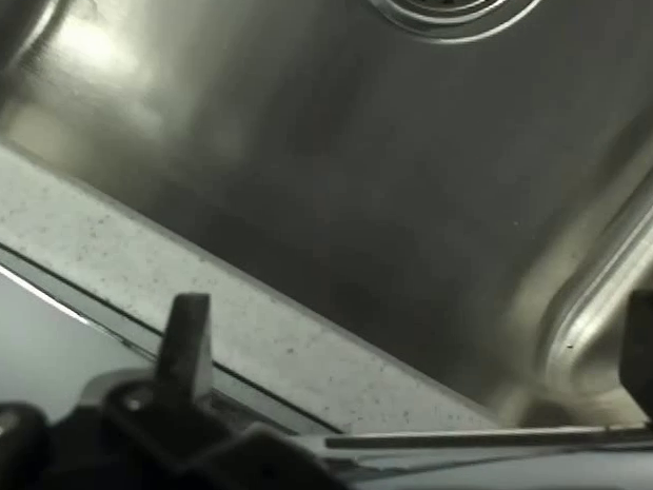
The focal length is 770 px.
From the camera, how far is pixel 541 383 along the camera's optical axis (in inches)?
17.06

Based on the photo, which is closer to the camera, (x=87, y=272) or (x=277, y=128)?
(x=87, y=272)

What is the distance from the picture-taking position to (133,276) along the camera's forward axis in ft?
0.933

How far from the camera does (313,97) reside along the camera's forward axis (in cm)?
41.6

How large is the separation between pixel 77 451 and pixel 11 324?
0.187 meters

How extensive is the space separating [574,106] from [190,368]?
1.127 ft

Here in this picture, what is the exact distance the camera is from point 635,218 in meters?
0.424

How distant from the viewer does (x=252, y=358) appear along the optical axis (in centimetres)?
29.5

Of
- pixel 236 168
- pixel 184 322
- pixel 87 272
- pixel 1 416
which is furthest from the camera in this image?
pixel 236 168

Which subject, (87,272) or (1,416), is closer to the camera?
(1,416)

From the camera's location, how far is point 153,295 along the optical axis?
287 mm

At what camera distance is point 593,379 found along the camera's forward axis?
1.392 ft

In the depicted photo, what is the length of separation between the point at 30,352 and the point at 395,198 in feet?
0.729

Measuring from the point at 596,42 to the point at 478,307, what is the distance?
15.5cm

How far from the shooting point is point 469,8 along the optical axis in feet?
1.342

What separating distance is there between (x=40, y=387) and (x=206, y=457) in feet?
0.707

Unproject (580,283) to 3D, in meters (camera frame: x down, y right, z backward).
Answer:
(0.021, 0.138, -0.437)

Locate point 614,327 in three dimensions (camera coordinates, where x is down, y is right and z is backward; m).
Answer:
(0.043, 0.152, -0.426)

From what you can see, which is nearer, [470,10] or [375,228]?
[470,10]

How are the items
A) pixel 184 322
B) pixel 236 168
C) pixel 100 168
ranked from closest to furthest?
pixel 184 322 < pixel 100 168 < pixel 236 168

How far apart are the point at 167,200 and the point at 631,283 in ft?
0.821

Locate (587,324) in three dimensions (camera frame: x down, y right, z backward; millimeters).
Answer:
(42, 140, -432)

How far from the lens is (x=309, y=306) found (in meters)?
0.424
